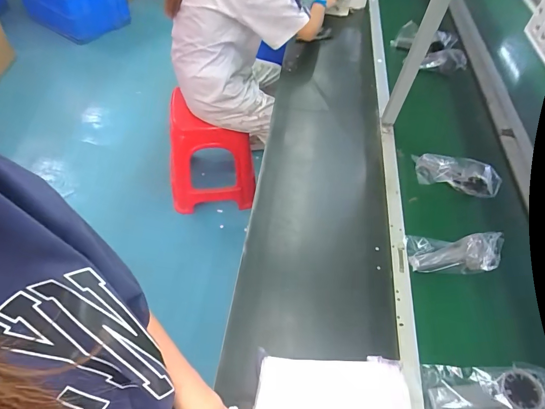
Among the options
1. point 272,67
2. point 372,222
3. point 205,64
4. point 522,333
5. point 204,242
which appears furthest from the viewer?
point 204,242

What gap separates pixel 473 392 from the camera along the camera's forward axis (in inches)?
20.72

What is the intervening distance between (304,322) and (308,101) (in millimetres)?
632

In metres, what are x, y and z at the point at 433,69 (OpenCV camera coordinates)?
(0.500, -0.420, 1.047)

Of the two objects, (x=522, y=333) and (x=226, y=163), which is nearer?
(x=522, y=333)

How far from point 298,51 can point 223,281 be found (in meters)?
1.047

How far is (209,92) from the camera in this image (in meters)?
1.112

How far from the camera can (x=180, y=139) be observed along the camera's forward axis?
1.263 m

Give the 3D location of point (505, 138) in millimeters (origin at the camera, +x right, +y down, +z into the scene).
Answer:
(634, -179, 918)

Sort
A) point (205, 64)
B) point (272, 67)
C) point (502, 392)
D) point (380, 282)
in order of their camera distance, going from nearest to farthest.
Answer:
1. point (502, 392)
2. point (380, 282)
3. point (205, 64)
4. point (272, 67)

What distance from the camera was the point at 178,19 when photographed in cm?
104.5

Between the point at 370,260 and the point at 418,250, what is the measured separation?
0.337ft

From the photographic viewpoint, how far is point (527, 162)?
0.888m

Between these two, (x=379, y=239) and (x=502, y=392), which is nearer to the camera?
(x=502, y=392)

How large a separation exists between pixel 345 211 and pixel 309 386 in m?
0.363

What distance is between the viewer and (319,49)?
1117 millimetres

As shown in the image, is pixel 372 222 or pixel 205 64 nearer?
pixel 372 222

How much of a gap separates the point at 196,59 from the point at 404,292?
0.900 metres

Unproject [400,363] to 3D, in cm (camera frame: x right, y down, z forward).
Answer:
(21.0, 26.2, 55.6)

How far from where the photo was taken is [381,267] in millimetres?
676

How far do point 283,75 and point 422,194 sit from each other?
55.5 centimetres

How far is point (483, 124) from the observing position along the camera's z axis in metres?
0.923

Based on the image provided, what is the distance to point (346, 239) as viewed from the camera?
2.359 ft
